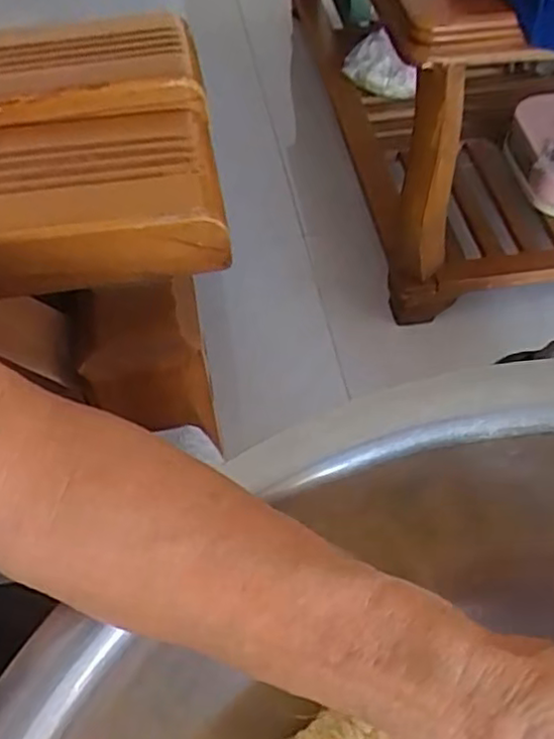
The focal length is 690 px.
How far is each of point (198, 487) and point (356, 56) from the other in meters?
1.112

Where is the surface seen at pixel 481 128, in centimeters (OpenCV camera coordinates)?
(34.7, -40.6, 118.5)

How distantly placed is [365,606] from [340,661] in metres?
0.020

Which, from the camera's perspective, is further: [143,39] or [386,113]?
[386,113]

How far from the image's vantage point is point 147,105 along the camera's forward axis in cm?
43.6

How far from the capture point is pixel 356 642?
0.690 feet

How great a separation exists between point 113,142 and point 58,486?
252 mm

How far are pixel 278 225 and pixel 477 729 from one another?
1.108 metres

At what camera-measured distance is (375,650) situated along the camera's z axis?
208 mm

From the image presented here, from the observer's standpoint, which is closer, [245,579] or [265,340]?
[245,579]

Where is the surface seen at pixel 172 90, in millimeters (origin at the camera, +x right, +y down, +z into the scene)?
(-63, -169, 432)

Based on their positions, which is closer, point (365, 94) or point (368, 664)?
point (368, 664)

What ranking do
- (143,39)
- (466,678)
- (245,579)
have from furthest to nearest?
(143,39)
(245,579)
(466,678)

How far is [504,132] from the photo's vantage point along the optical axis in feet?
3.694

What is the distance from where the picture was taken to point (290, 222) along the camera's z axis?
1.238m

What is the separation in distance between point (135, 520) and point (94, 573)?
0.074ft

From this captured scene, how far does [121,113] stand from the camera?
43.7 cm

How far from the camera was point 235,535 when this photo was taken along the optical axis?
0.736 feet

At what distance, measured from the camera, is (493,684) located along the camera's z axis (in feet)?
0.632

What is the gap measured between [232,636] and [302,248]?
1.056 m

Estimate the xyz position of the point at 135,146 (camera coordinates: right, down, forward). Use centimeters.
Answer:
(-8.2, -12.9, 41.2)

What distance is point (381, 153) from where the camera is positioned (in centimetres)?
127.7

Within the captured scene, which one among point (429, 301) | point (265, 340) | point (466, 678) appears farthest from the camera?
point (265, 340)
